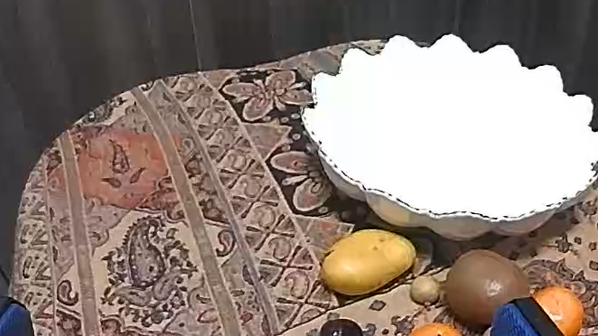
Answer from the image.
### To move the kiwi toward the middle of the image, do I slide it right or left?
left

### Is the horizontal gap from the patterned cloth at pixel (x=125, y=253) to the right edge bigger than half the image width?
yes

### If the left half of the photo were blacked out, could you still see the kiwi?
yes

